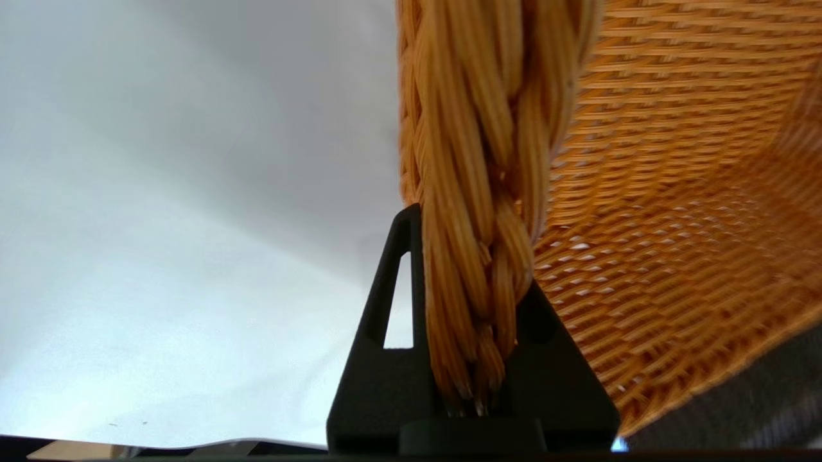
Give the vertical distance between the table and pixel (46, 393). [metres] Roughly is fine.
0.00 m.
